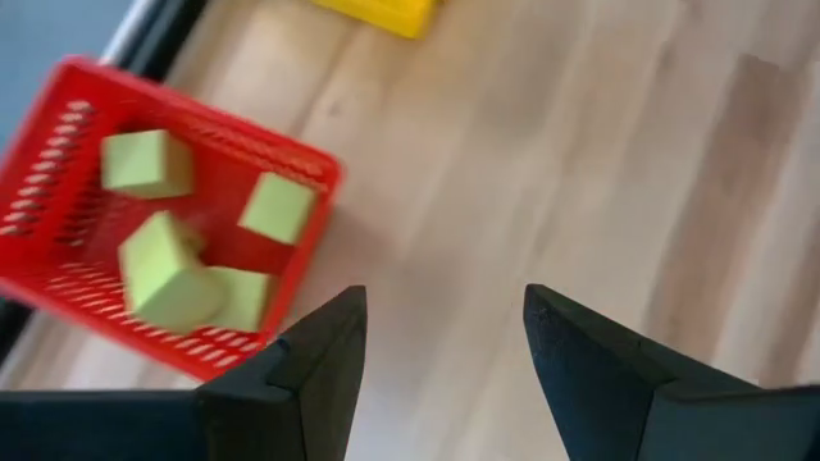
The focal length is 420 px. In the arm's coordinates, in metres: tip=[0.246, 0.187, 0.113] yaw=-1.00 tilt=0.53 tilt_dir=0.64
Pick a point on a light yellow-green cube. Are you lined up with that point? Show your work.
Light yellow-green cube: pixel (146, 159)
Going straight down, the gripper lands at: (441, 307)
Offset right in the image ≈ -0.156 m
Offset up in the image ≈ 0.076 m
Image right, in the arm's axes = (cos(yaw), sin(yaw)) = (cos(-1.00), sin(-1.00)) = (0.540, -0.841)
Image up, in the arm's axes = (-sin(yaw), cos(yaw)) = (0.841, 0.540)
Move = offset right × image right + offset up × image up = -0.156 × (0.540, -0.841) + 0.076 × (0.841, 0.540) = (-0.020, 0.172) m
New position = tip + move = (0.246, 0.187) + (-0.020, 0.172) = (0.226, 0.359) m
Length of the move = √((-0.020)² + 0.172²) = 0.173 m
Lined up (within 0.02 m)? 0.173 ≥ 0.02, so no
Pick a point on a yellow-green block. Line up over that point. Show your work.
Yellow-green block: pixel (283, 199)
Going straight down, the gripper lands at: (441, 307)
Offset right in the image ≈ -0.081 m
Offset up in the image ≈ 0.055 m
Image right, in the arm's axes = (cos(yaw), sin(yaw)) = (cos(-1.00), sin(-1.00)) = (0.540, -0.841)
Image up, in the arm's axes = (-sin(yaw), cos(yaw)) = (0.841, 0.540)
Move = offset right × image right + offset up × image up = -0.081 × (0.540, -0.841) + 0.055 × (0.841, 0.540) = (0.003, 0.098) m
New position = tip + move = (0.246, 0.187) + (0.003, 0.098) = (0.249, 0.285) m
Length of the move = √(0.003² + 0.098²) = 0.098 m
Lined up already (within 0.02 m)? 0.098 ≥ 0.02, so no
